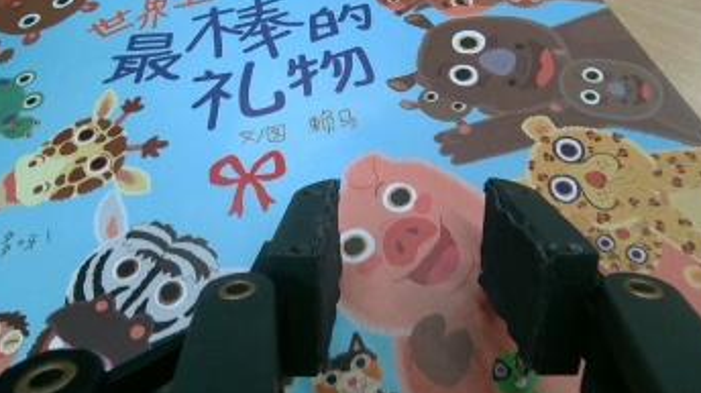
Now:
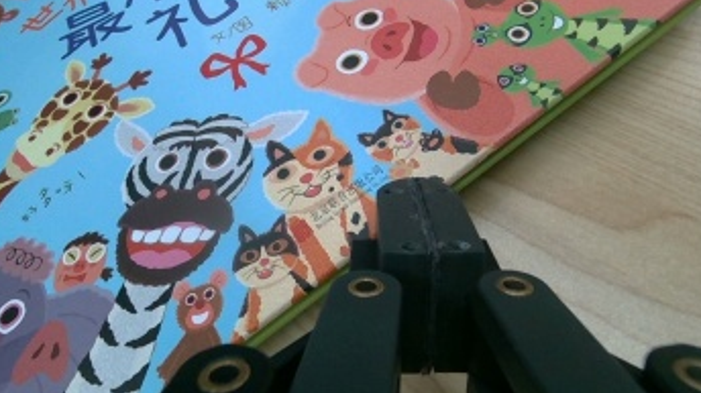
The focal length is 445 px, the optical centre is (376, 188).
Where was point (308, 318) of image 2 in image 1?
out of view
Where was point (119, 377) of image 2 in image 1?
out of view
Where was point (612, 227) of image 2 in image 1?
out of view
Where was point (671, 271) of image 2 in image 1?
out of view
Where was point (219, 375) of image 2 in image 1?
on the gripper
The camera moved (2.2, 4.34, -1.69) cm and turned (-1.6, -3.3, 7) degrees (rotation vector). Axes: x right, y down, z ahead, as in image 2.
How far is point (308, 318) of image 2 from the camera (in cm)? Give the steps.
In image 1: out of view, so can't triangulate
Depth ~ 9.9 cm
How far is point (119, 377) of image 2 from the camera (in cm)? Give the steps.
In image 1: out of view, so can't triangulate
Depth ~ 9.0 cm
